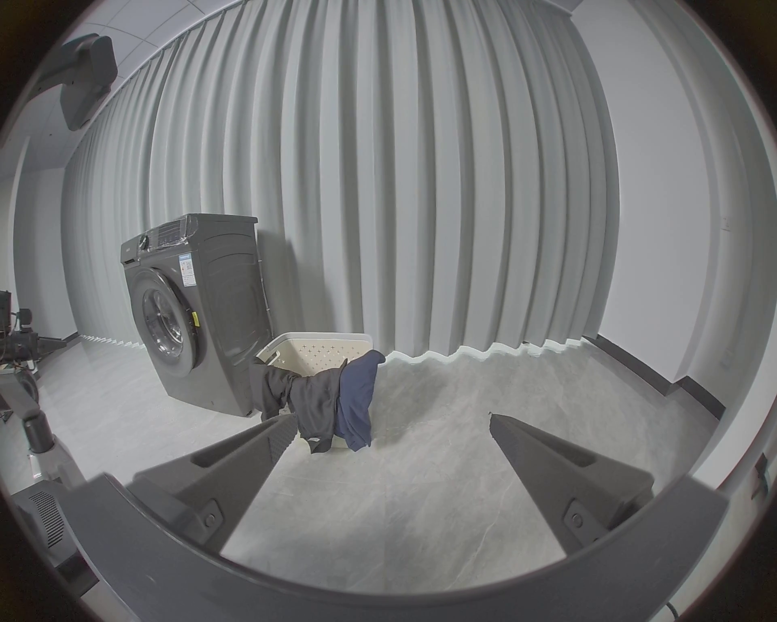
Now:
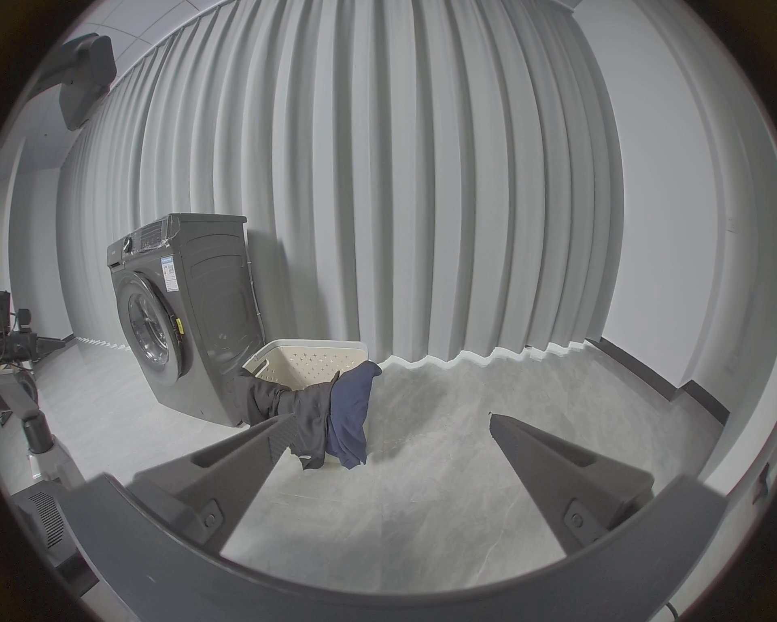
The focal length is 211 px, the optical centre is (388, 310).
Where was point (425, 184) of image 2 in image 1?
[426, 187]
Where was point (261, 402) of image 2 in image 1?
[275, 387]
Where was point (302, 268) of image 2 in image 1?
[310, 266]
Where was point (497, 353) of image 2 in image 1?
[495, 348]
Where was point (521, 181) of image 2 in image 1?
[518, 184]
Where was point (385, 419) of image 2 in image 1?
[388, 408]
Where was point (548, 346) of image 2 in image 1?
[545, 343]
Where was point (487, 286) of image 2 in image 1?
[485, 284]
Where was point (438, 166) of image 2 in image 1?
[439, 170]
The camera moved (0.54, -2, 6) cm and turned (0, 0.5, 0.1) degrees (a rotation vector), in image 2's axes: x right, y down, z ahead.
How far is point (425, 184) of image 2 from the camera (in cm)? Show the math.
In image 1: (426, 187)
Lens distortion: too large to triangulate
Depth by eye ~ 88.5 cm
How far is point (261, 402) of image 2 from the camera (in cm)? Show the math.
In image 1: (275, 387)
Lens distortion: too large to triangulate
Depth by eye ~ 47.3 cm
